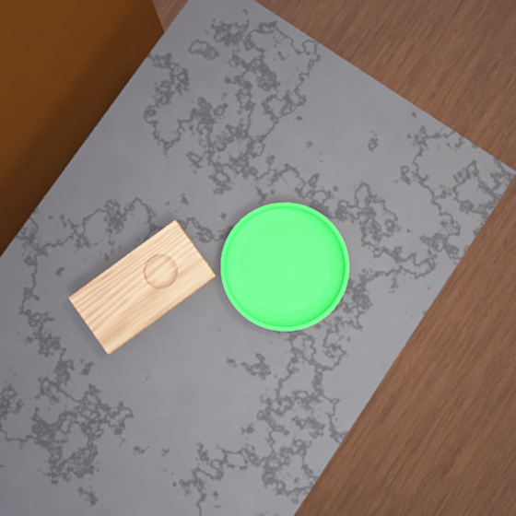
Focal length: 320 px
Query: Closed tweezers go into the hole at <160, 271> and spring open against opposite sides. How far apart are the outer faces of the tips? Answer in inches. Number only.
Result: 1.8
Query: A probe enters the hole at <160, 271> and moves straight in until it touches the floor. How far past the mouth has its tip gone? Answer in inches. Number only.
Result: 0.3
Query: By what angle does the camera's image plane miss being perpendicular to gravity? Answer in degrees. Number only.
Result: 3
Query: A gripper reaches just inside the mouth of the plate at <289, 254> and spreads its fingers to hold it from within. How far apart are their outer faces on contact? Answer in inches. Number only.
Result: 6.3
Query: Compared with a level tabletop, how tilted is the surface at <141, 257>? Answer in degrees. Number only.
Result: 1
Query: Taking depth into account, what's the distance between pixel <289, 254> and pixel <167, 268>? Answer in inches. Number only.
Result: 6.5
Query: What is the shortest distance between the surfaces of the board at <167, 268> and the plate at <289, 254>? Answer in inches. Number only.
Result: 0.3
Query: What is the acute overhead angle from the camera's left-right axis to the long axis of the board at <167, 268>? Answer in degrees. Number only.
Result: 37
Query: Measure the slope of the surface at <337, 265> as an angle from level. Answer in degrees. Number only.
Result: 21
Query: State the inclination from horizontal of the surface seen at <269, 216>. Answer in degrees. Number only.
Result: 19
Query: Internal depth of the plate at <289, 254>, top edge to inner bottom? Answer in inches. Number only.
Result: 0.4
